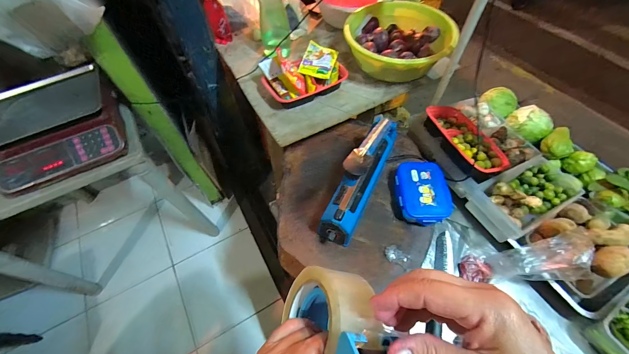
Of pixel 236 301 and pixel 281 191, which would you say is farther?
pixel 236 301

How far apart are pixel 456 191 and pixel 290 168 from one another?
1.380 ft

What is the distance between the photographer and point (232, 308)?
1.21 metres

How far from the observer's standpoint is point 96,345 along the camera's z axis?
1.11m

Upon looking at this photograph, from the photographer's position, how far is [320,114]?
0.73 m

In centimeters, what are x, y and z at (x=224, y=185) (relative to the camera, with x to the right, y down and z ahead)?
(-47.7, 4.5, 145.0)

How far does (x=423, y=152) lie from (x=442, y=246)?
24.4 cm

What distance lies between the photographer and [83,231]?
1377 mm

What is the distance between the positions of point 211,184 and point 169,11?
74.3cm

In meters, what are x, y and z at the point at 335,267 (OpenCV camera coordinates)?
(0.043, 0.187, 0.566)

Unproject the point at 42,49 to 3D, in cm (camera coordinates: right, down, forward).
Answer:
(-62.6, -29.4, 62.9)

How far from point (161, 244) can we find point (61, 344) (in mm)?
536

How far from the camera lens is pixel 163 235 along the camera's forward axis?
1372 mm

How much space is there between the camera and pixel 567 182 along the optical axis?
688 mm

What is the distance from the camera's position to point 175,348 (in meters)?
1.12

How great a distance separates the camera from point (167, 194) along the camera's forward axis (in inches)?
52.75

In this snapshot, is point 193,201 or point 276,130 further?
point 193,201

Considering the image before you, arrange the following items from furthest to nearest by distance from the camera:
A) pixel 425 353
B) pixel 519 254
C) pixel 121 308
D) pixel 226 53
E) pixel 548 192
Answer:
pixel 121 308, pixel 226 53, pixel 548 192, pixel 519 254, pixel 425 353

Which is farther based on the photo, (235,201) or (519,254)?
(235,201)

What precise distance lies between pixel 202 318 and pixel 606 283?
1.31 m

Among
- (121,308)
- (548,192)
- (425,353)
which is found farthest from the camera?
(121,308)

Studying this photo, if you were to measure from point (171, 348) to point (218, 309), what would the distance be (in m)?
0.22

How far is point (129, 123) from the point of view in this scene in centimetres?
85.7
